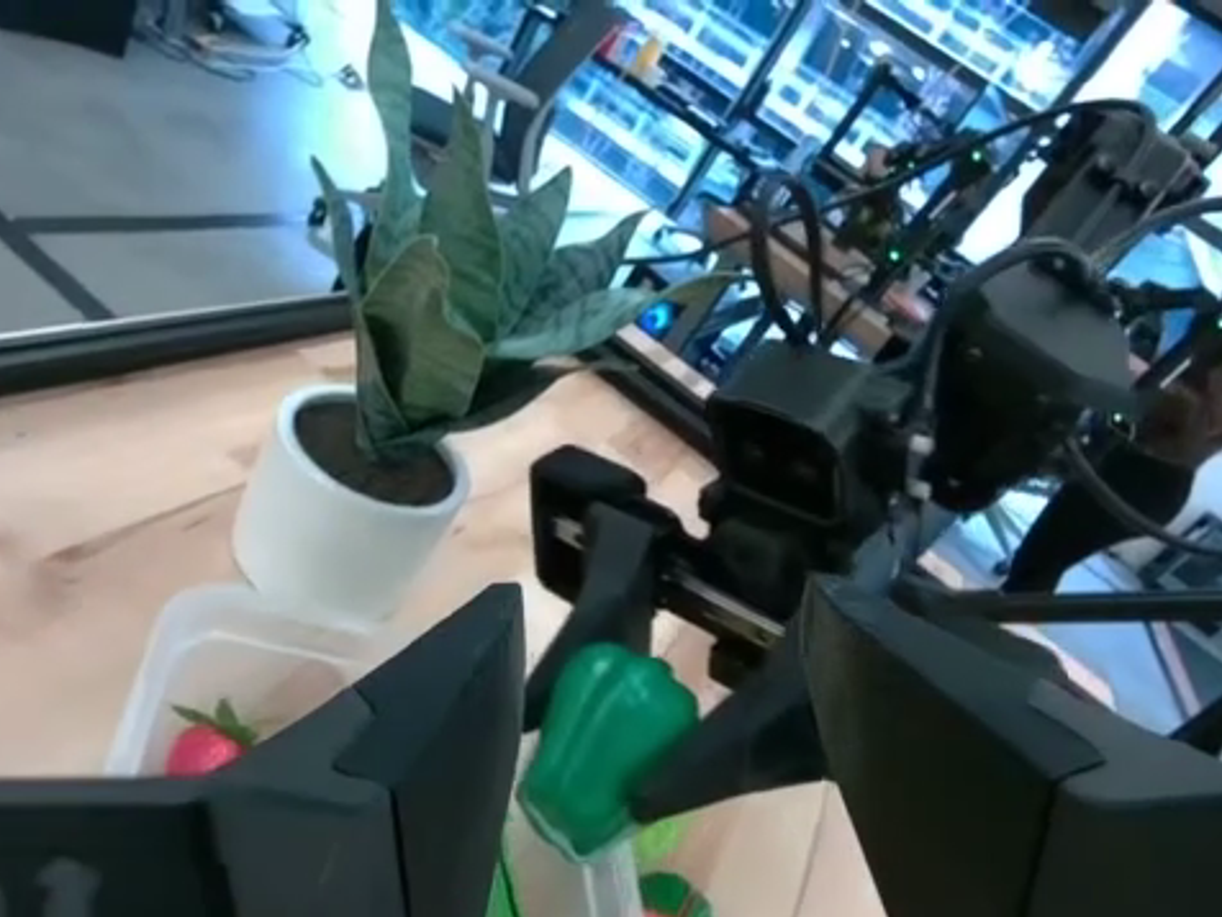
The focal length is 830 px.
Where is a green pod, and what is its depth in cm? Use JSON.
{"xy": [622, 710], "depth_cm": 21.9}
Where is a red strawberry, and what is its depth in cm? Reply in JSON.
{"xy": [219, 735], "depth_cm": 28.2}
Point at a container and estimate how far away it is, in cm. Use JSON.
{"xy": [234, 651], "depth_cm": 28.7}
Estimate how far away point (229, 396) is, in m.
0.48
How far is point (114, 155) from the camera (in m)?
2.43
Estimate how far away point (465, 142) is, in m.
0.29
